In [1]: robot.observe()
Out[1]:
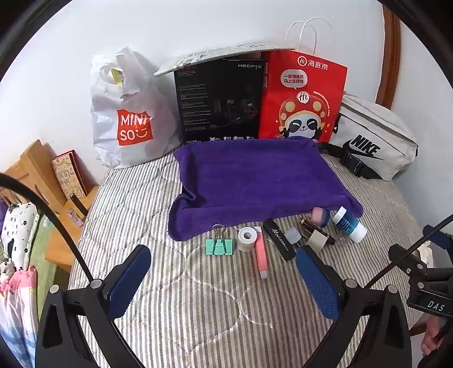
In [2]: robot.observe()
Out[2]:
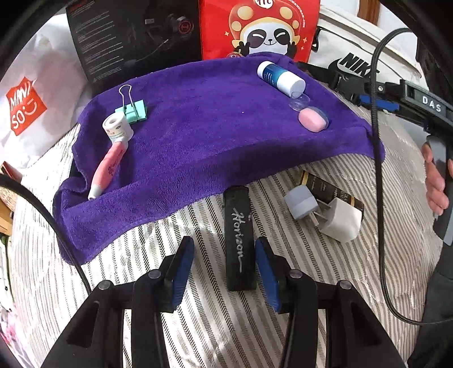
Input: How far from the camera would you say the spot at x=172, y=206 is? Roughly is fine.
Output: About 5 in
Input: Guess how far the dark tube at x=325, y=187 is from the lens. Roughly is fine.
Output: About 5 in
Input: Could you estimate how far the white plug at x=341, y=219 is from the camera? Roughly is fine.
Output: About 4 in
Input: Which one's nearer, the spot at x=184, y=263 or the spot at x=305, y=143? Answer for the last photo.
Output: The spot at x=184, y=263
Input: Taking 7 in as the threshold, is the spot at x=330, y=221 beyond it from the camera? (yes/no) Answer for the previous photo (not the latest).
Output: Yes
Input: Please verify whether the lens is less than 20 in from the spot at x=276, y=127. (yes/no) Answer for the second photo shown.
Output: Yes
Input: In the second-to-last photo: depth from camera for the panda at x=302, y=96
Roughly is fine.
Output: About 14 in
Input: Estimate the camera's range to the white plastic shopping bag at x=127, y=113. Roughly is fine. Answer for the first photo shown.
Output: About 12 in
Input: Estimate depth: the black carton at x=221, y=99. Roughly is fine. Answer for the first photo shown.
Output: About 15 in
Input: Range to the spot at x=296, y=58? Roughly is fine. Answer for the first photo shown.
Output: About 11 in
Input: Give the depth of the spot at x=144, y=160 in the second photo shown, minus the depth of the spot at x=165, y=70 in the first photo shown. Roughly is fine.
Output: -3 in
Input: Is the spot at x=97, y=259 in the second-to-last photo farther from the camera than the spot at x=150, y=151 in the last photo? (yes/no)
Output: Yes
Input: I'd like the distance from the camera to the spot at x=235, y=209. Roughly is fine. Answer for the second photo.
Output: About 5 in
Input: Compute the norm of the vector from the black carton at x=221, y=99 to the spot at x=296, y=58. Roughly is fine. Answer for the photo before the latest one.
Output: About 8 in
